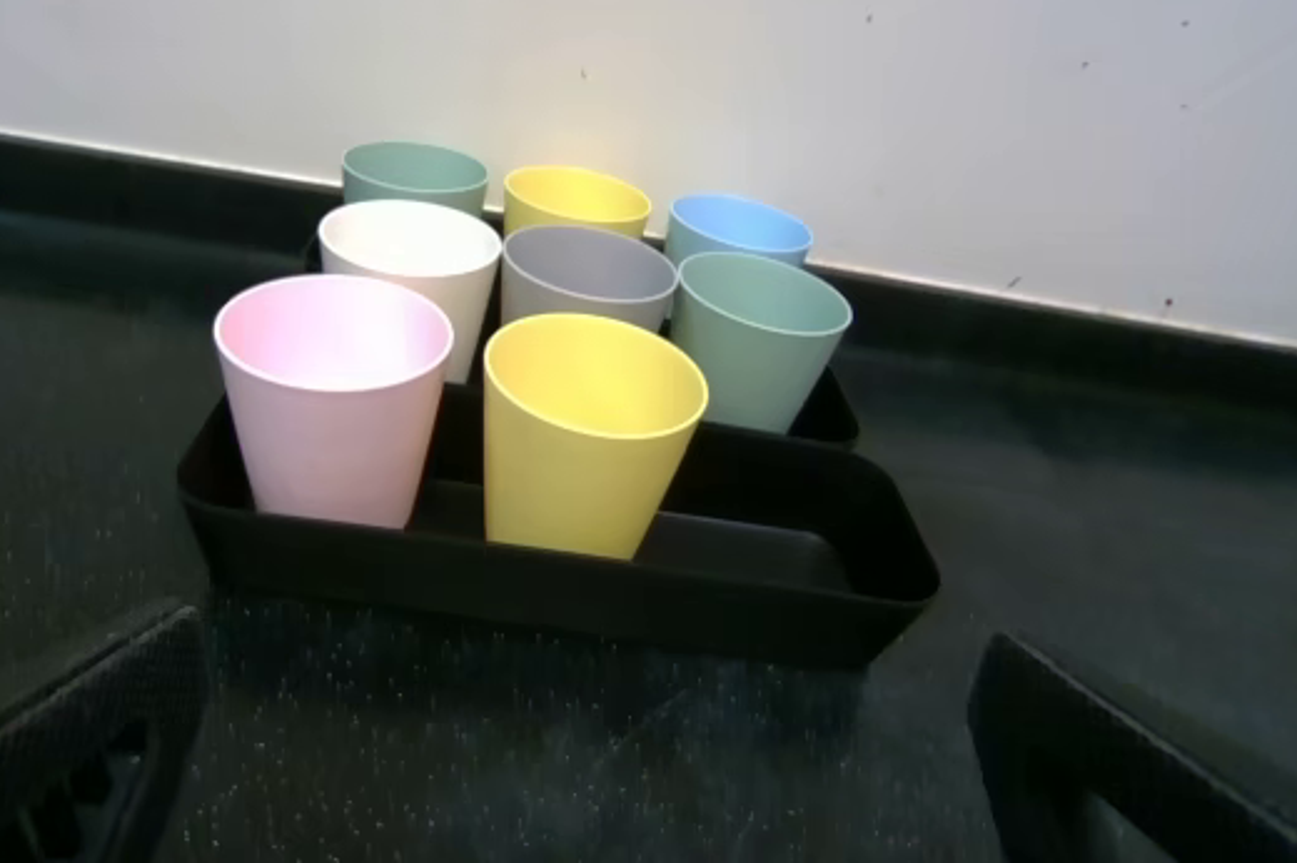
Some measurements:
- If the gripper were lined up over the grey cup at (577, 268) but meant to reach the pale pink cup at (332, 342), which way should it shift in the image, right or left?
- left
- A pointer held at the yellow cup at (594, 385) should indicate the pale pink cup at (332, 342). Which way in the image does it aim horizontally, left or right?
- left
